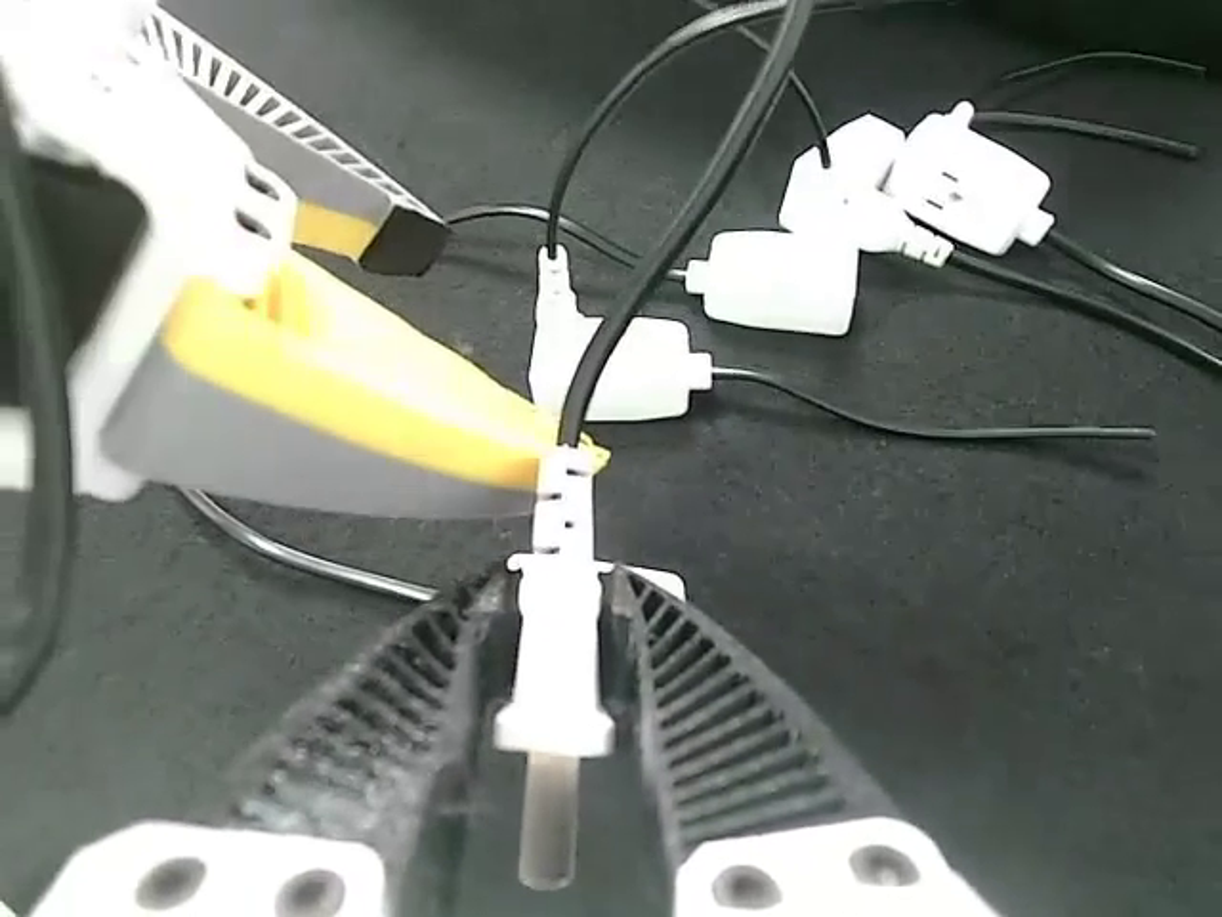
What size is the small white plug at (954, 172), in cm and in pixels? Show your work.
Physical size: about 5.7 cm
Edges: (911, 133), (1034, 244)
Apparent size = sqrt((1034 - 911)^2 + (244 - 133)^2) = 166 px
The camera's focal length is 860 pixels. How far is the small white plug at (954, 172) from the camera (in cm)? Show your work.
Distance from the camera = focal length * physical size / apparent size = 860 * 5.7 / 166 = 29.5 cm
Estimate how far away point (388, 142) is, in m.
0.364
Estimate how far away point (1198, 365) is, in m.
0.268
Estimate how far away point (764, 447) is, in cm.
26.5
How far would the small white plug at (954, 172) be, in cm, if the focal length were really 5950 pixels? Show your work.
Distance from the camera = focal length * physical size / apparent size = 5950 * 5.7 / 166 = 204.3 cm
